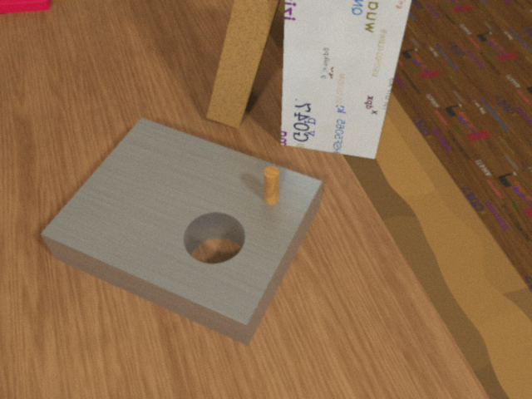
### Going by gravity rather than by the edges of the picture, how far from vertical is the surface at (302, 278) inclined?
90 degrees.

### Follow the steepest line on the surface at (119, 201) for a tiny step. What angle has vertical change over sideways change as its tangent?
0 degrees.

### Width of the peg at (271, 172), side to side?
0.8 cm.

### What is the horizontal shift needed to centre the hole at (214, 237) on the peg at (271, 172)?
3.8 cm.

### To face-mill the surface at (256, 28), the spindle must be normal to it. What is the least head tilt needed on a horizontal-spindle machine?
0 degrees.

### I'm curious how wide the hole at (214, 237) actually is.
3.2 cm.

